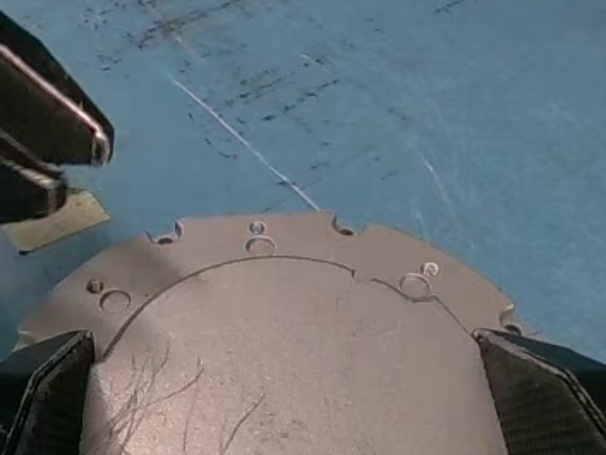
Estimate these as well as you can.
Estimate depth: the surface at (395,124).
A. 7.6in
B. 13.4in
A.
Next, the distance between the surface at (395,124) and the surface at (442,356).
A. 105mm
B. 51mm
A.
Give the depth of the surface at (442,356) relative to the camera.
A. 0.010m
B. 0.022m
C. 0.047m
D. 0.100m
D.
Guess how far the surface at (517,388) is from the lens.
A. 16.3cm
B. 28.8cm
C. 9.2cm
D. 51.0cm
C.
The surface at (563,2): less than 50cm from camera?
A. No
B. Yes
B.
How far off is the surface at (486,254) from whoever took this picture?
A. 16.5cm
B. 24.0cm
A.
